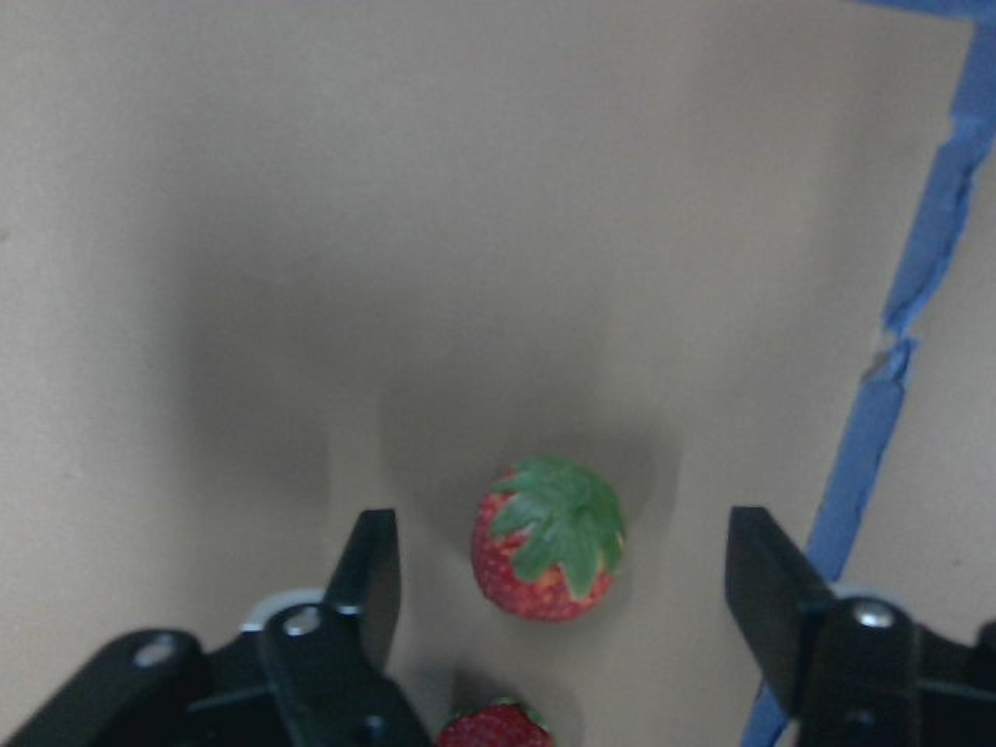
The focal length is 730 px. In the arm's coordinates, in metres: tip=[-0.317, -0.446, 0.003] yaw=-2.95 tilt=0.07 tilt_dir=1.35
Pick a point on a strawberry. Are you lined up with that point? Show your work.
Strawberry: pixel (548, 529)
Spot straight below the gripper: (563, 547)
Error right in the picture ~ -0.002 m
Error up in the picture ~ 0.014 m
Picture right, in the arm's axes = (cos(yaw), sin(yaw)) = (cos(-2.95), sin(-2.95)) = (-0.982, -0.190)
Picture up, in the arm's axes = (-sin(yaw), cos(yaw)) = (0.190, -0.982)
Move = error right * picture right + error up * picture up = -0.002 * (-0.982, -0.190) + 0.014 * (0.190, -0.982) = (0.005, -0.013) m
New position = tip + move = (-0.317, -0.446) + (0.005, -0.013) = (-0.312, -0.459) m
Distance to move = sqrt(0.005**2 + (-0.013)**2) = 0.014 m
Lined up (within 0.02 m)? 0.014 < 0.02, so yes
